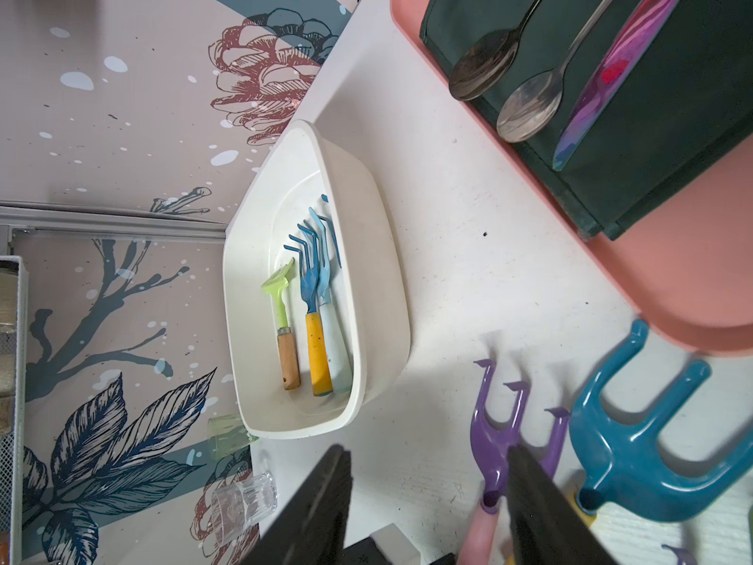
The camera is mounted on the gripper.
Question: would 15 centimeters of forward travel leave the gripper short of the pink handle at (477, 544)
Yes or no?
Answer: No

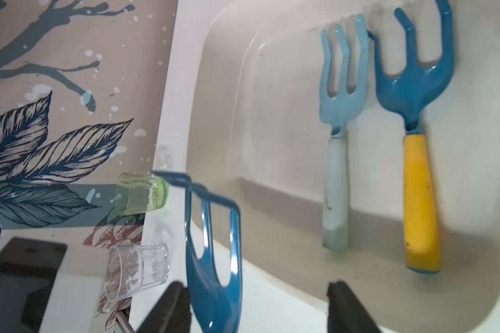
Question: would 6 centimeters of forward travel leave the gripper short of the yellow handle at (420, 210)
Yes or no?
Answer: Yes

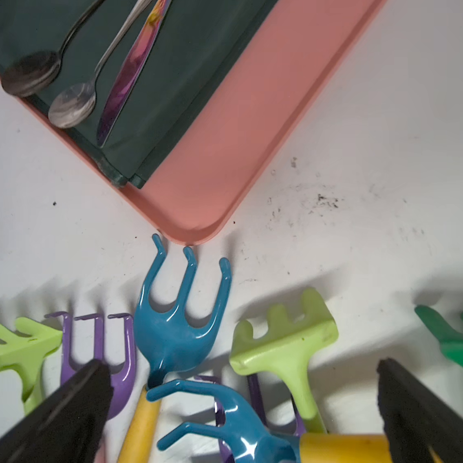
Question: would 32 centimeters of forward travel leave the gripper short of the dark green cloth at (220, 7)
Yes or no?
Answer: No

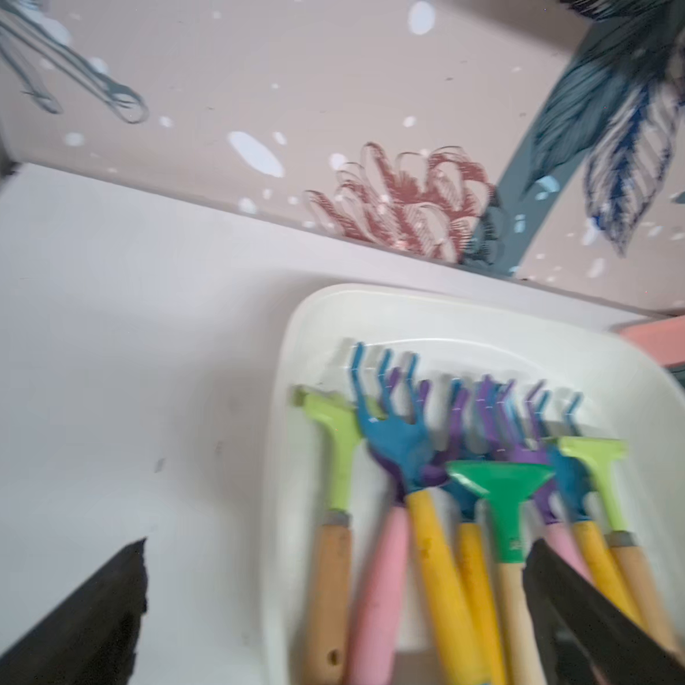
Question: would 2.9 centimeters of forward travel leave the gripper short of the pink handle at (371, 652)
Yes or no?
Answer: Yes

